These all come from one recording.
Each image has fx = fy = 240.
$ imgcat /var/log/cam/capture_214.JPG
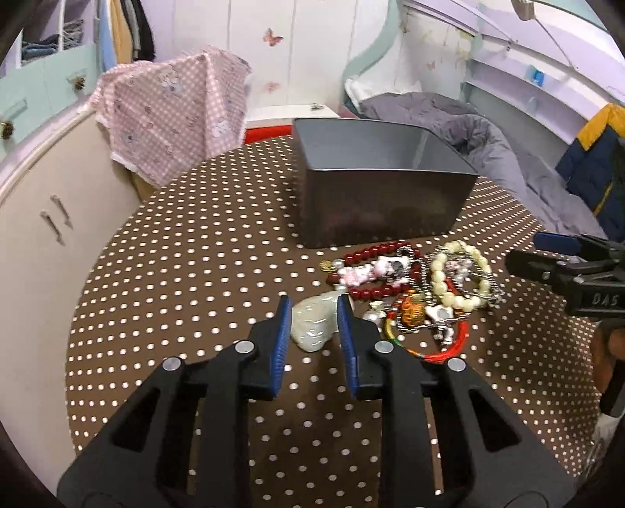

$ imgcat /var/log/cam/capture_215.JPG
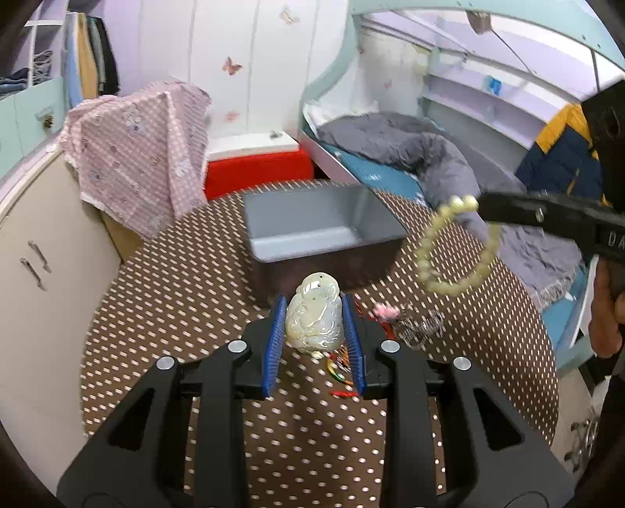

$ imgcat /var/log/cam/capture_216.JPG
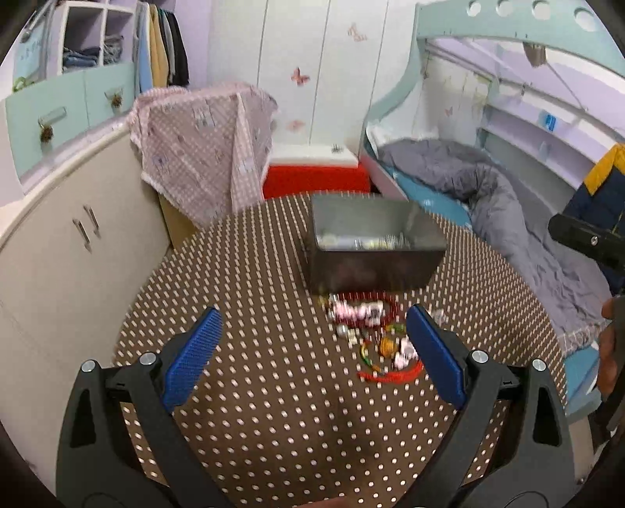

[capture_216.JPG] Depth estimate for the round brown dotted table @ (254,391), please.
16.1 centimetres
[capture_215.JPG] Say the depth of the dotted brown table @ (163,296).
20.5 centimetres
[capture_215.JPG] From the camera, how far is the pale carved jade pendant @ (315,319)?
11.2 centimetres
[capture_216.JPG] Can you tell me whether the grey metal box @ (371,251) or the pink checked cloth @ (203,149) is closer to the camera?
The grey metal box
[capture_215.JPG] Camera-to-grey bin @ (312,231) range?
29.0 centimetres
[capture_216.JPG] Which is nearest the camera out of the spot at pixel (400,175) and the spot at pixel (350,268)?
The spot at pixel (350,268)
